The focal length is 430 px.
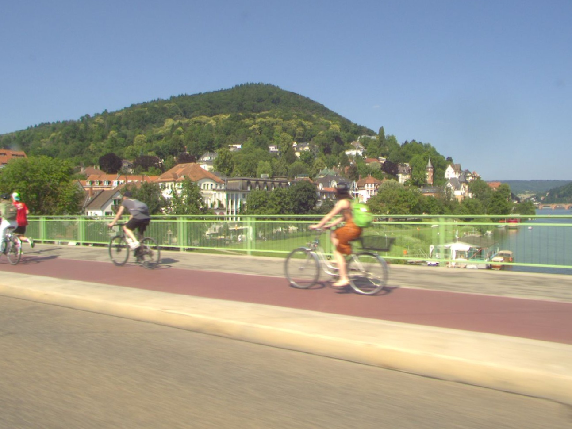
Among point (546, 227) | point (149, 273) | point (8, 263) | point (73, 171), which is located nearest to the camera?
point (546, 227)

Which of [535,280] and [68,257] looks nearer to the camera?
[535,280]

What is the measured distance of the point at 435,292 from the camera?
6668 millimetres

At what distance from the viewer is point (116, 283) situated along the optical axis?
798 centimetres

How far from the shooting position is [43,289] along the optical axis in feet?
24.7

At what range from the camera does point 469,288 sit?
275 inches

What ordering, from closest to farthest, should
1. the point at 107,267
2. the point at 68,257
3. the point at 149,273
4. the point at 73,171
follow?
the point at 149,273 → the point at 107,267 → the point at 68,257 → the point at 73,171

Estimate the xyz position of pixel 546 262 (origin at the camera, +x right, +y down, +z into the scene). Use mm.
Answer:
(4845, 859, 8120)

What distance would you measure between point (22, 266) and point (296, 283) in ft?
23.2

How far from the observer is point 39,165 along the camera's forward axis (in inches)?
2461

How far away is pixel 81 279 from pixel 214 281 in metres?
2.64

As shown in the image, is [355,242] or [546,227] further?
[546,227]

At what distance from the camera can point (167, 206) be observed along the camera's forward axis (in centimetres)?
7919

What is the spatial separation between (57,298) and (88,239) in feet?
28.8

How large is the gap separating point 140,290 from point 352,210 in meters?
3.74

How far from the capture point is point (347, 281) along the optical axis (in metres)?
6.72

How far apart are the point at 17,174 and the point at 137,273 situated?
59041mm

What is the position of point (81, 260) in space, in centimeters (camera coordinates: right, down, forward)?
(-531, 115, 1123)

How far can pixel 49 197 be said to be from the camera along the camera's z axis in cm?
6546

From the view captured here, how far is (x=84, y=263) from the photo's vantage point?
10.7m

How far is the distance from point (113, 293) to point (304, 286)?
3103mm

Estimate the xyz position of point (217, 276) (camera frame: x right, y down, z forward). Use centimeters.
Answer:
(-136, 117, 858)

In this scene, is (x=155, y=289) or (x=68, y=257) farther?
(x=68, y=257)
